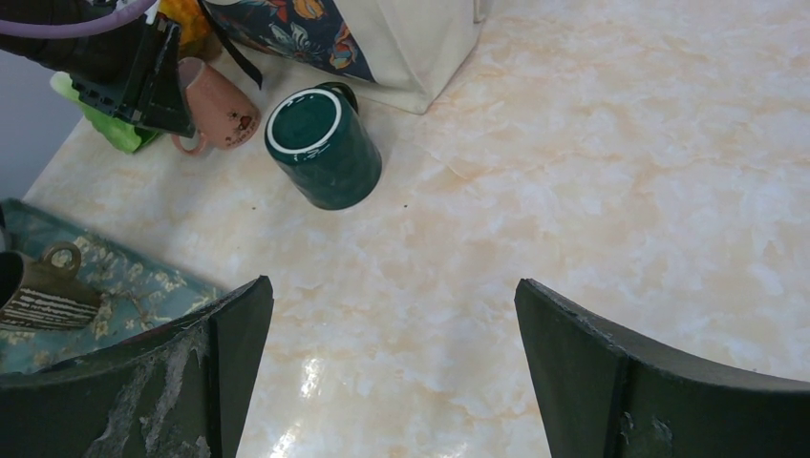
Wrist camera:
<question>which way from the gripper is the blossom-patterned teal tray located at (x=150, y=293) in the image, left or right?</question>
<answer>left</answer>
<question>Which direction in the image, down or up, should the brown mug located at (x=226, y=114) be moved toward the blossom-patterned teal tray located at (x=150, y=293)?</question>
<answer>down</answer>
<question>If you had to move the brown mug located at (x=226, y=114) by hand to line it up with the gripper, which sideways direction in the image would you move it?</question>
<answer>right</answer>
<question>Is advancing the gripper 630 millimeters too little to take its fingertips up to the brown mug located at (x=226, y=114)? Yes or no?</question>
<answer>no</answer>
